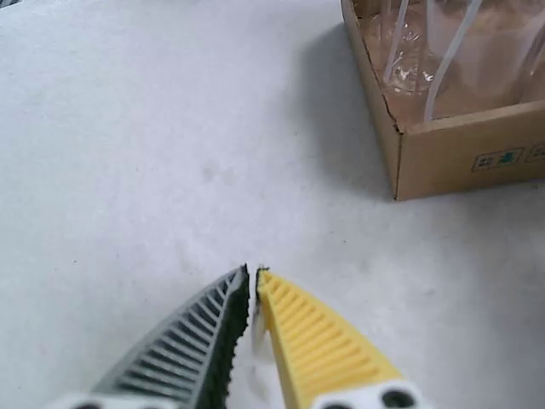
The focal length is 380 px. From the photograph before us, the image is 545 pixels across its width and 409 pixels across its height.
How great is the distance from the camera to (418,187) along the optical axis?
17.7 centimetres

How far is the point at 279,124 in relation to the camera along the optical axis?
230 mm

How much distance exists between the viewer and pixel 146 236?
214 millimetres

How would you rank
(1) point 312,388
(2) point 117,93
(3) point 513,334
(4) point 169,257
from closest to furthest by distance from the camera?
(1) point 312,388
(3) point 513,334
(4) point 169,257
(2) point 117,93

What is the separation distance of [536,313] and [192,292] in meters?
0.148

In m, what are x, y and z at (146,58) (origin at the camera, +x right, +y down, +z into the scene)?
(-0.096, -0.113, 0.293)

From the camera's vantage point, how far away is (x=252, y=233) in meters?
0.199

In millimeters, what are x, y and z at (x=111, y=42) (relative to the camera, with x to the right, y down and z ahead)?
(-131, -134, 314)

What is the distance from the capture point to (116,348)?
18.6 centimetres

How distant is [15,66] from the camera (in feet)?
1.084

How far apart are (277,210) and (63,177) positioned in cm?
14.9

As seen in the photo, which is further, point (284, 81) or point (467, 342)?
point (284, 81)

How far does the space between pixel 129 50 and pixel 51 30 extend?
0.340 ft

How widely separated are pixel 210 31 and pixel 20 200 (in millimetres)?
178

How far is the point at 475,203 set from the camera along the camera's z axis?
0.585 ft

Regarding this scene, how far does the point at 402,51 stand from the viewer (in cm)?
23.1

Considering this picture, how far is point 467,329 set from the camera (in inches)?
6.06

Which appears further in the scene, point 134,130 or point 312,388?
point 134,130

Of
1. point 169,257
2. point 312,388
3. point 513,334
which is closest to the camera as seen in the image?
point 312,388

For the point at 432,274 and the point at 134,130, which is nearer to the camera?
the point at 432,274

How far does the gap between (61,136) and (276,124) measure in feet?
0.514

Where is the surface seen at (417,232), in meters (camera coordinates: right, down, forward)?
(0.067, 0.012, 0.178)

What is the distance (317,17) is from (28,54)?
25.3 centimetres
